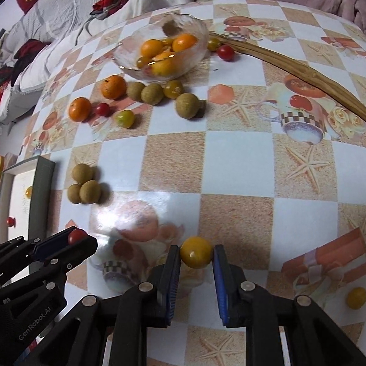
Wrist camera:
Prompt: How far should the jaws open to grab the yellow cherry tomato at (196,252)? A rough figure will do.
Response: 2 cm.

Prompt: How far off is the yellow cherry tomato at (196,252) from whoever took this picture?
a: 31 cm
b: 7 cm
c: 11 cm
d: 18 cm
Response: c

